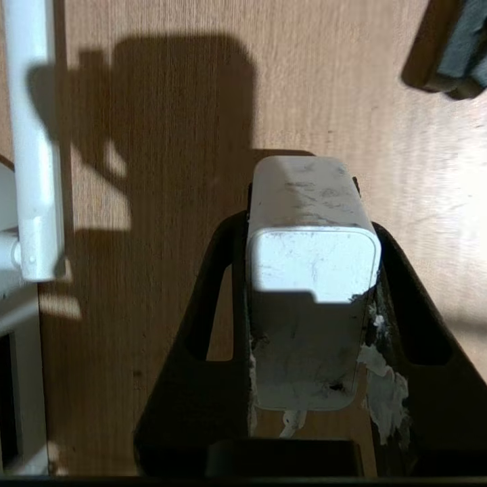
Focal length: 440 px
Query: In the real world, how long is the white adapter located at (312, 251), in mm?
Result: 71 mm.
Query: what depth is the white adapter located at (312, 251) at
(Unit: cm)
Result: 9.6 cm.
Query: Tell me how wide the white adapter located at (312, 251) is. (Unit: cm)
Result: 2.8 cm.
